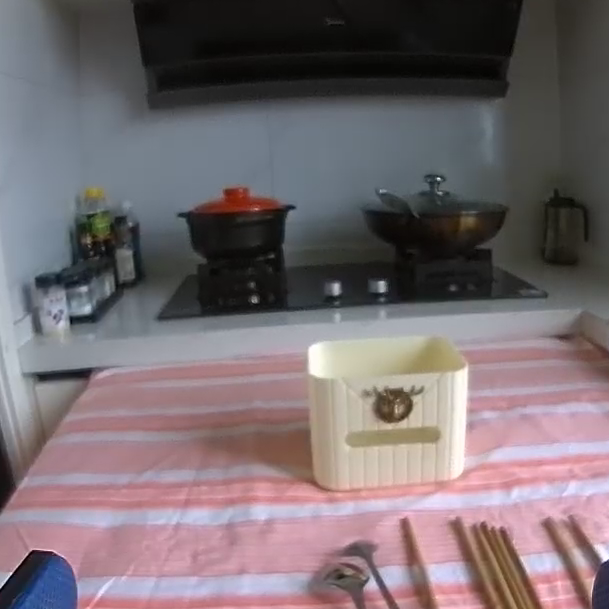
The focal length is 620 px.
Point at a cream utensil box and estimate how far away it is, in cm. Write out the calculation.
Location: (388, 403)
Endpoints: (310, 416), (466, 410)
Size in pixels = √((466 − 310)² + (416 − 410)²) = 156 px
Actual size ≈ 15.7 cm
Depth = focal length × actual size / size in pixels = 620 × 15.7 / 156 = 62.4 cm
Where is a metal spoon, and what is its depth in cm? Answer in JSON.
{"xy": [349, 579], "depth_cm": 49.6}
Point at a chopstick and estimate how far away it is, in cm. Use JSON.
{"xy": [416, 561], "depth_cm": 51.8}
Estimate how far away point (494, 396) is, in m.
0.849
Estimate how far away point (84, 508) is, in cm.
60.9
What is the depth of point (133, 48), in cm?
135.0
